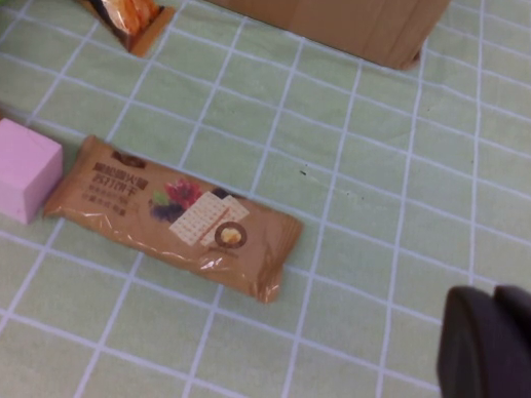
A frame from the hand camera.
How big is the brown biscuit packet at <166, 213> along its longest side in cm? No need to be exact. Reply in plain English.
Best guess, 13 cm.

